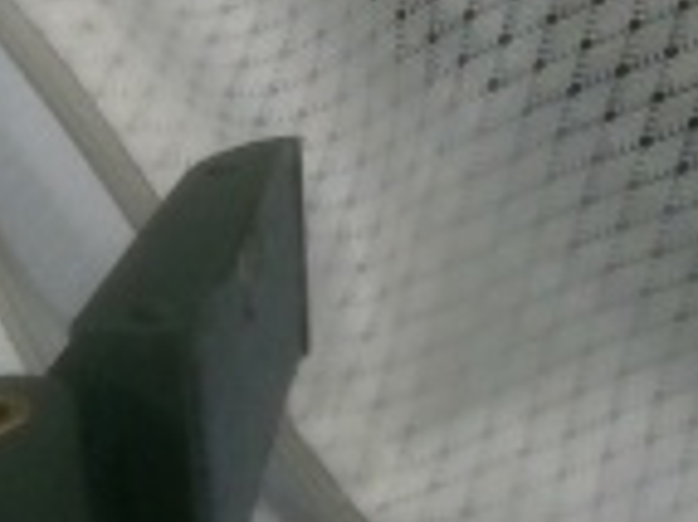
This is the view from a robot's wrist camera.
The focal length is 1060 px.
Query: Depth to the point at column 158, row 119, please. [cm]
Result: Roughly 20.6 centimetres.
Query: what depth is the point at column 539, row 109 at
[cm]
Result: Roughly 17.4 centimetres.
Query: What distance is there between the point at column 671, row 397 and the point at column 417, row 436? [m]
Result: Roughly 0.042 metres.
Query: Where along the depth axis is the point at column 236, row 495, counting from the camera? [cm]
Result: Roughly 8.5 centimetres.
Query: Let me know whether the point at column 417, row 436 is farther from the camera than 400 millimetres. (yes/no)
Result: No.
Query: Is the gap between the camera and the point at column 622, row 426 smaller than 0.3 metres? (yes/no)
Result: Yes.
